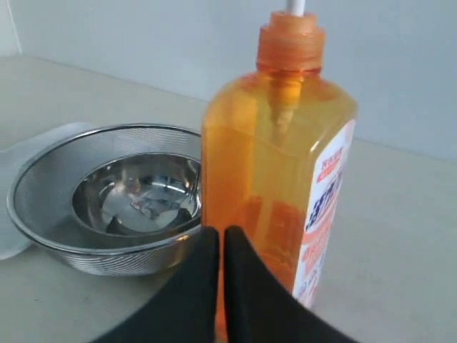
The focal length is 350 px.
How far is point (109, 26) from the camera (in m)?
0.751
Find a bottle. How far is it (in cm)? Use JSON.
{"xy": [279, 164], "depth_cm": 19.4}
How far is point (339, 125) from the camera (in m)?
0.197
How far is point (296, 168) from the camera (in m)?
0.190
